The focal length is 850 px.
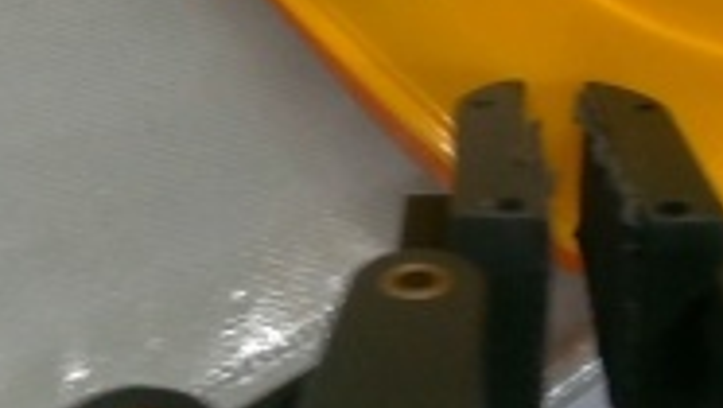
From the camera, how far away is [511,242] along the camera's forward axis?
0.279 feet

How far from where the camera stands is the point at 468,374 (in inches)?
2.57

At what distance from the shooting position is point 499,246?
0.09 m

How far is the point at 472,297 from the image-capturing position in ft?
0.24

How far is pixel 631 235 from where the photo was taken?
8.2cm

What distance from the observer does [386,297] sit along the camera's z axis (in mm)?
76

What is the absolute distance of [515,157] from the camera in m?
0.10

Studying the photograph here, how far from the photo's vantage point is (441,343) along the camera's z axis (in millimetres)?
69

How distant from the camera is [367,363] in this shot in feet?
0.22
